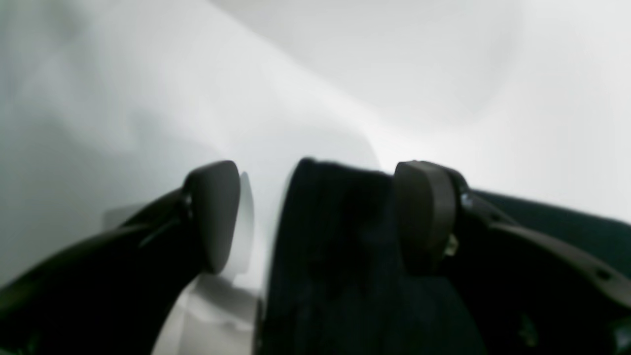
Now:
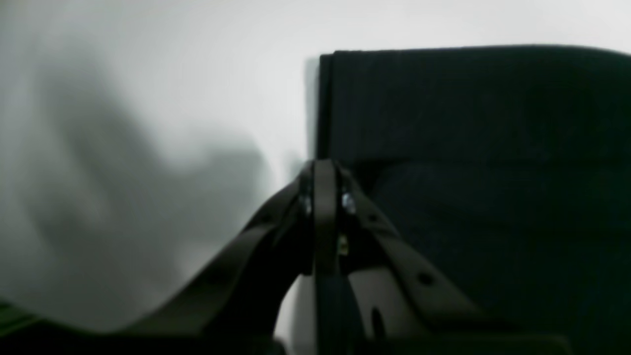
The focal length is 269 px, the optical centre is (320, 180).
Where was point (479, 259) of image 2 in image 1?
out of view
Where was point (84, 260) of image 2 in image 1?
out of view
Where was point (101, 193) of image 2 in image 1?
out of view
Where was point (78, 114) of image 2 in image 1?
out of view
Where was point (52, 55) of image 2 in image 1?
out of view
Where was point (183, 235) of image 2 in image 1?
out of view
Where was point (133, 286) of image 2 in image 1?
out of view
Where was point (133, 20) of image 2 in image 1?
out of view
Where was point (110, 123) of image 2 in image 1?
out of view
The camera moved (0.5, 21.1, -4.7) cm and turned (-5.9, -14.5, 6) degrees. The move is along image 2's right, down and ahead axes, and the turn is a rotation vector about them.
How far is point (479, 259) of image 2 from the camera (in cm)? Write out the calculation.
In image 1: out of view, so can't triangulate
Depth ≈ 15.3 cm
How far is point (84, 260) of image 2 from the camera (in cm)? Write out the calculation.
In image 1: out of view, so can't triangulate
Depth ≈ 21.7 cm
